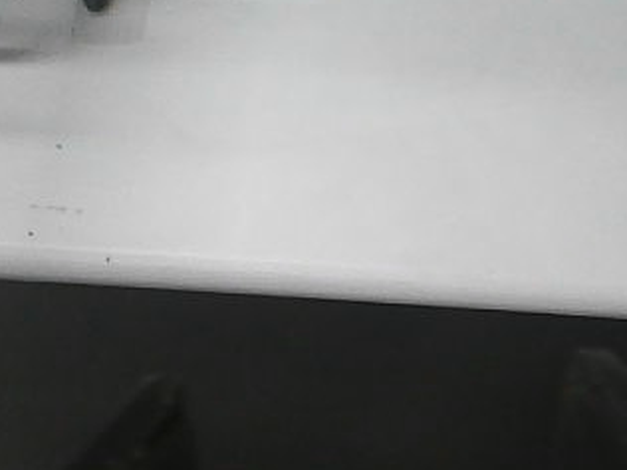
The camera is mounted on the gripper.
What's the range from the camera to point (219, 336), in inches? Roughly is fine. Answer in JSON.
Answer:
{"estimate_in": 44}
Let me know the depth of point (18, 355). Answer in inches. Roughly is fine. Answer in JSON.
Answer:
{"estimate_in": 45}
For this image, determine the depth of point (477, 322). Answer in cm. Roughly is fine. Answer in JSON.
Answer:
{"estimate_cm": 111}
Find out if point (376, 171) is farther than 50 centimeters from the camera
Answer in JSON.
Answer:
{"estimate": false}
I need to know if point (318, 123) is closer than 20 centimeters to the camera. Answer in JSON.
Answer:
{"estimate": false}
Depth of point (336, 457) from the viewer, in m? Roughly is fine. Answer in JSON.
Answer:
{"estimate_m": 1.08}
